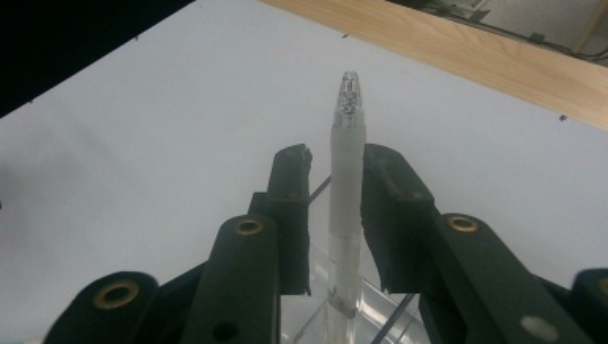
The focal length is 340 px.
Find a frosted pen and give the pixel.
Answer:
(346,193)

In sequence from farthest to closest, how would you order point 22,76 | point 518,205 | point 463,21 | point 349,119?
point 463,21 → point 22,76 → point 518,205 → point 349,119

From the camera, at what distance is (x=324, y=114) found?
0.284 m

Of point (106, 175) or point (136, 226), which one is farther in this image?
point (106, 175)

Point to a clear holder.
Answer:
[370,325]

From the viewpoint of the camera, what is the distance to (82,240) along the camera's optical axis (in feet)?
0.791

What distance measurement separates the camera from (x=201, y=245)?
226 mm

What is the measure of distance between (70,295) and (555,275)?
29.0 centimetres

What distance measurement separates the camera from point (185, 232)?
9.22 inches

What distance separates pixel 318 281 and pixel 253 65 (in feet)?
0.726

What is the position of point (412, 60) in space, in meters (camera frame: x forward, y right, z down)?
(0.307, 0.098, -0.100)

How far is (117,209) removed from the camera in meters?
0.253

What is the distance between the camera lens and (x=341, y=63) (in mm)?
317

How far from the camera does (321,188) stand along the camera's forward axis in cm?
24.1

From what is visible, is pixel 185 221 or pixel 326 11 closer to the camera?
pixel 185 221

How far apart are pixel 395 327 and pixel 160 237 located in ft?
0.526

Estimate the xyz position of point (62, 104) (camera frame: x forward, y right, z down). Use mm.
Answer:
(338, -236, -66)

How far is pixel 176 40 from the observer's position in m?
0.380

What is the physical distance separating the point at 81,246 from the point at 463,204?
0.851ft
